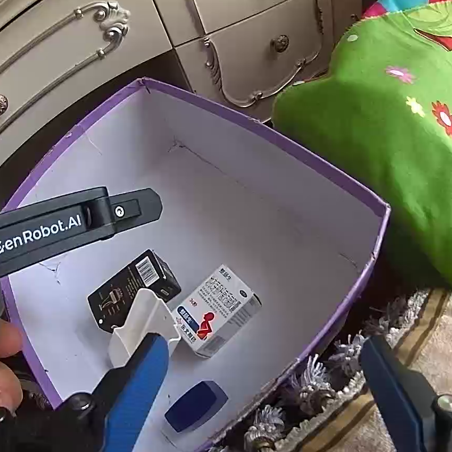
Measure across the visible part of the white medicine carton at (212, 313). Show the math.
Physical span ≈ 6.9 cm
Opposite edges: (183, 340), (245, 283)
Span in pixels = √((245 − 183)² + (340 − 283)²) = 84 px
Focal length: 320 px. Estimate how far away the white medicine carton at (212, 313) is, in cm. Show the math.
Depth = focal length × physical span / span in pixels = 320 × 6.9 / 84 = 26.3 cm
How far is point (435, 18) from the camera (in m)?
0.233
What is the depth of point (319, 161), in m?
0.206
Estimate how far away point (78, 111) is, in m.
0.344
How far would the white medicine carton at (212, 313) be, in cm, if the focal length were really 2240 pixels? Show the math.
Depth = focal length × physical span / span in pixels = 2240 × 6.9 / 84 = 184.0 cm
